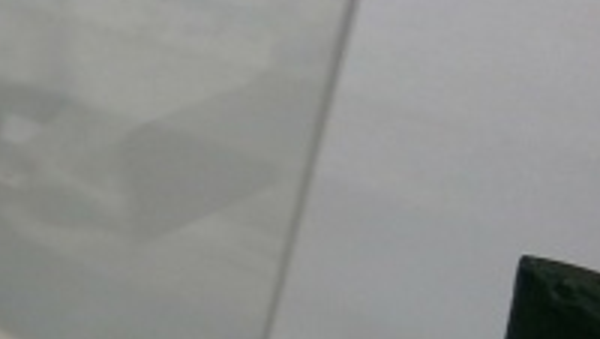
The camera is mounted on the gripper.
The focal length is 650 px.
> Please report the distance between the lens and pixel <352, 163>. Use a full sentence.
From the lens, pixel <352, 163> is about 28.1 cm away.
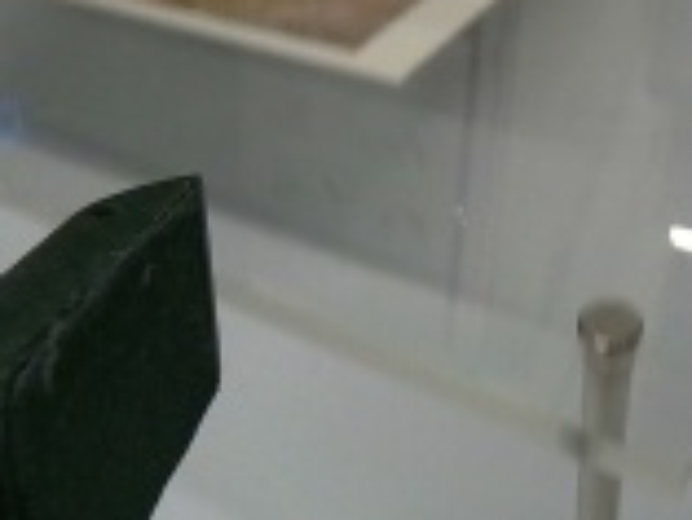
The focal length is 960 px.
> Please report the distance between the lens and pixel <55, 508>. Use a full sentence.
From the lens, pixel <55, 508> is about 7.4 cm away.
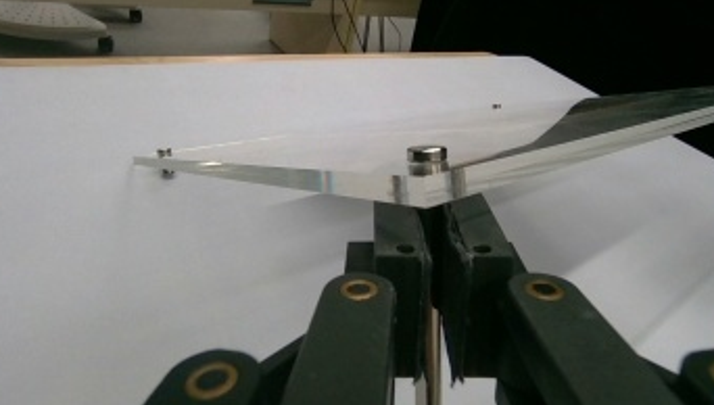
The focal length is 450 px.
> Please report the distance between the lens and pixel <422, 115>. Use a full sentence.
From the lens, pixel <422, 115> is about 40.5 cm away.
